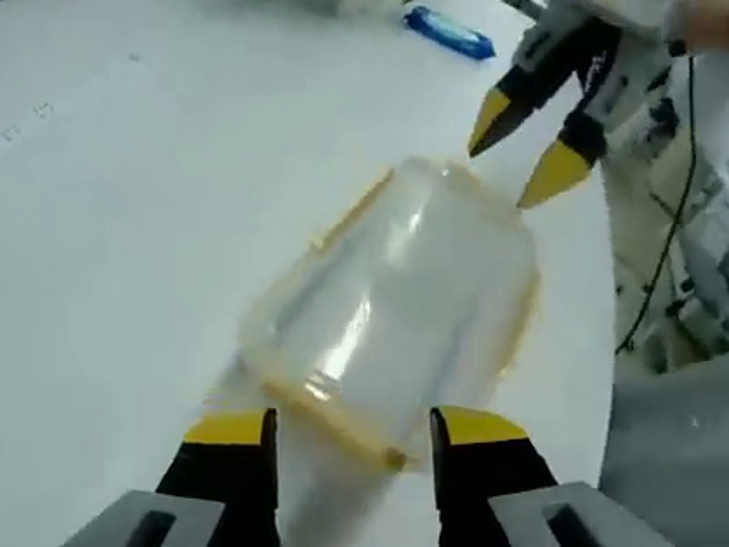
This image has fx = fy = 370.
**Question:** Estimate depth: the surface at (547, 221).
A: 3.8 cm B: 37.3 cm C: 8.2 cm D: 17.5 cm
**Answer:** B

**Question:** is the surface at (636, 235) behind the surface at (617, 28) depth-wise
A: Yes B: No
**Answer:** A

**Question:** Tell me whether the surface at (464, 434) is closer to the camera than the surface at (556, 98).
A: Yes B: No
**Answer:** A

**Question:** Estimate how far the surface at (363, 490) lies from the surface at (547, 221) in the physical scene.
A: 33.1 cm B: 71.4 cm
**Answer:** A

